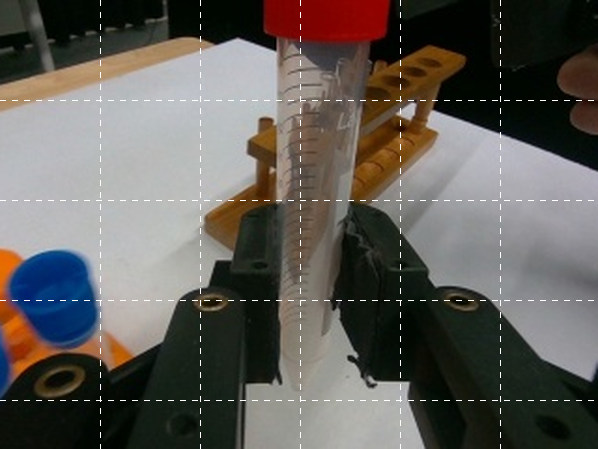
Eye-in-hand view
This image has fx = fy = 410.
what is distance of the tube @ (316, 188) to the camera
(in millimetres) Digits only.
74
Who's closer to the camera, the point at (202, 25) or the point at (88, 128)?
point at (88, 128)
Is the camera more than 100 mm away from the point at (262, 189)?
yep
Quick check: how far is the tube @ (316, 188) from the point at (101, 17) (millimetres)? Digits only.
2480
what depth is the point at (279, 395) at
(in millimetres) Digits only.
197
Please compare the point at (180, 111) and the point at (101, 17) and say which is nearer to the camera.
point at (180, 111)
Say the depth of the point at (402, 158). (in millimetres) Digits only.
355
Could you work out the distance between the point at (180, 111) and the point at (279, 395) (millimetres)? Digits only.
296
